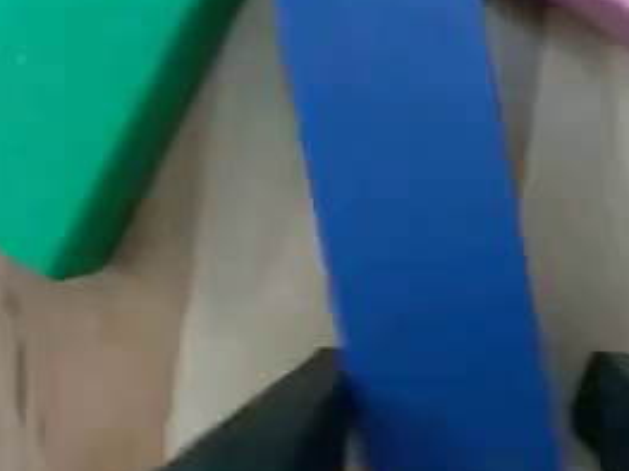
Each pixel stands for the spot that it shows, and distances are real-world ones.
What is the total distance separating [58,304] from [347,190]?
0.146 ft

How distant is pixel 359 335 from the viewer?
0.271ft

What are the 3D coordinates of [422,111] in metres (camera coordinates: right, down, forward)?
(0.011, -0.013, 0.080)

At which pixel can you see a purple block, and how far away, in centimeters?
(422, 225), 8.1 centimeters

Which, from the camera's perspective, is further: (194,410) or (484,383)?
(194,410)

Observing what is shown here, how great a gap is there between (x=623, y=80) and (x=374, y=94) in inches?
1.32

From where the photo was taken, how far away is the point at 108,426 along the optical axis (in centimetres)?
10.4

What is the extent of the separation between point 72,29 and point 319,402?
0.047 meters

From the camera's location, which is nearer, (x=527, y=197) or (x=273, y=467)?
(x=273, y=467)

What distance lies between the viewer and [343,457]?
96 millimetres

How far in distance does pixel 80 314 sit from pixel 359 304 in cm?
4.1

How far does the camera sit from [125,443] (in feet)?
0.340

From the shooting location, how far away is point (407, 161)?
8.0 cm

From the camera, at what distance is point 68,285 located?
104mm

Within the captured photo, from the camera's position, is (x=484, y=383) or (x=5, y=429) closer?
(x=484, y=383)

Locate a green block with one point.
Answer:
(75, 32)

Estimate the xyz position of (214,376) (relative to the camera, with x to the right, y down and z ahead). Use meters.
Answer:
(-0.013, 0.018, 0.101)

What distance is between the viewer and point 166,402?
103mm

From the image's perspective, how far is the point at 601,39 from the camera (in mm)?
91
